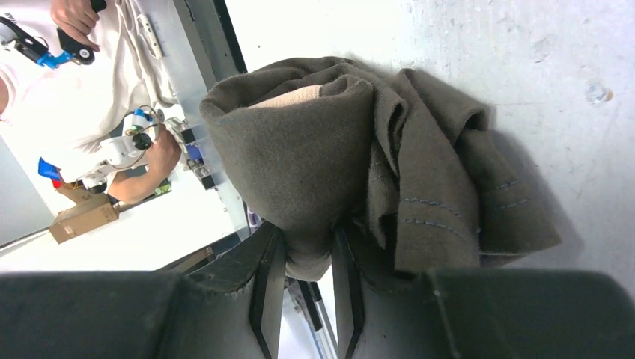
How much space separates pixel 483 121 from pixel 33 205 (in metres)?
2.424

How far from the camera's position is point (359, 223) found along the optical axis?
0.116 metres

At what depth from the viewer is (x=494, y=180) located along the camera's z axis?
78 mm

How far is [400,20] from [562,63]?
0.146 feet

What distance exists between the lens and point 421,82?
0.295 feet

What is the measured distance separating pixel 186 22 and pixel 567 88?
1.144 ft

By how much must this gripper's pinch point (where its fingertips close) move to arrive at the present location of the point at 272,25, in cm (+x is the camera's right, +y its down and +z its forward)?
(-1.9, -9.7, 1.7)

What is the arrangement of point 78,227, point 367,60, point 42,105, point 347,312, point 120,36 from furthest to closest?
1. point 78,227
2. point 42,105
3. point 120,36
4. point 367,60
5. point 347,312

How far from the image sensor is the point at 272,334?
0.100m

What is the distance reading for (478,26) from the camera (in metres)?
0.073

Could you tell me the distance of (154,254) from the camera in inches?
66.50

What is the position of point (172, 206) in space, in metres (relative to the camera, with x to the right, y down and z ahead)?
(-0.874, 0.165, 1.988)

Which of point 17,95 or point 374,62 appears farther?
point 17,95

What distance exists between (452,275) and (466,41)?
2.56 inches

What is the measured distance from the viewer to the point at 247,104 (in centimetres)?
10.7

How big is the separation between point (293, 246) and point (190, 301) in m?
0.082

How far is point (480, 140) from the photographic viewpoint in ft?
0.259

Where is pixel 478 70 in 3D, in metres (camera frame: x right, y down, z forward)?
(0.039, -0.026, 0.078)

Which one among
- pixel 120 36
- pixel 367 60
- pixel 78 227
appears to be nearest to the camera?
pixel 367 60

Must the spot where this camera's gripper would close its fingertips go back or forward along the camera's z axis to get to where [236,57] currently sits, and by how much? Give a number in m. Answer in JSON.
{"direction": "forward", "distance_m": 0.104}

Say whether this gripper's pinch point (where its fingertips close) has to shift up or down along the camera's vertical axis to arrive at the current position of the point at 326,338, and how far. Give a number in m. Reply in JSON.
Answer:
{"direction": "down", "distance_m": 0.175}

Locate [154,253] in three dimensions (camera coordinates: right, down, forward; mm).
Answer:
(-842, 389, 1695)

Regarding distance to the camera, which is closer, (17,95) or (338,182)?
(338,182)

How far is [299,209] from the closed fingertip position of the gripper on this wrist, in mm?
44

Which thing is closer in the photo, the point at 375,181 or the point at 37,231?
the point at 375,181

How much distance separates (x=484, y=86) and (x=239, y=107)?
7.1cm

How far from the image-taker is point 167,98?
3.245 feet
